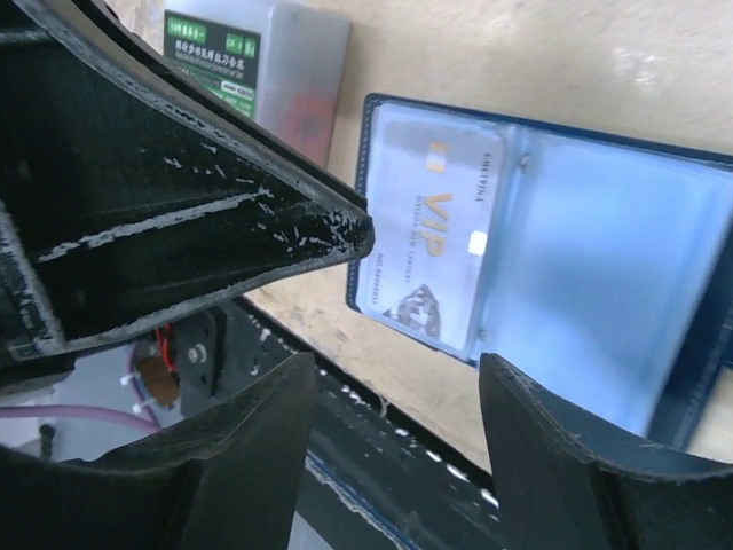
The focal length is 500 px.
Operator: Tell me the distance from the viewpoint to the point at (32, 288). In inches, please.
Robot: 4.2 inches
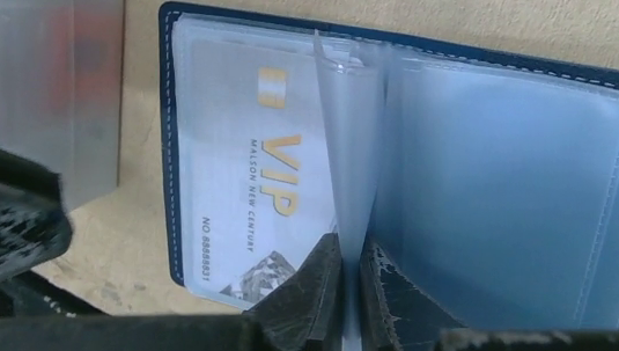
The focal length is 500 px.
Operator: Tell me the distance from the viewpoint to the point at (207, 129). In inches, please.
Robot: 6.2 inches
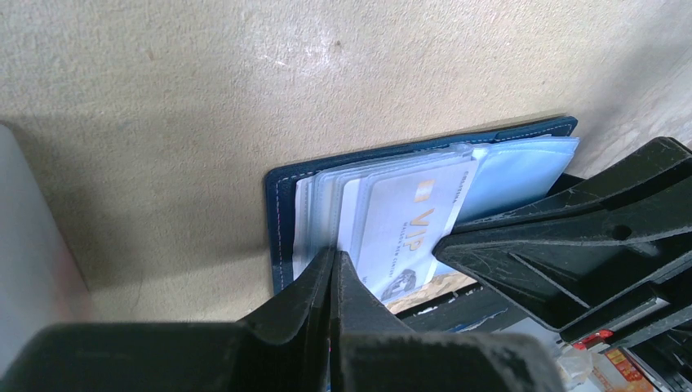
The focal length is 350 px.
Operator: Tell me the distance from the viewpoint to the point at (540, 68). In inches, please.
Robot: 5.8 inches
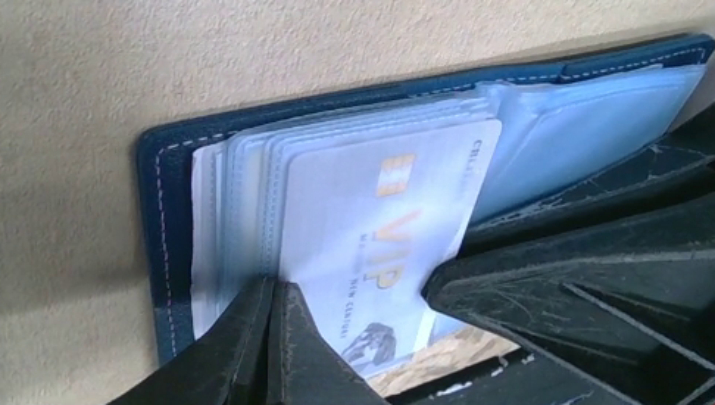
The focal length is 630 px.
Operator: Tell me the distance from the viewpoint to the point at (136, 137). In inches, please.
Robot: 4.5 inches
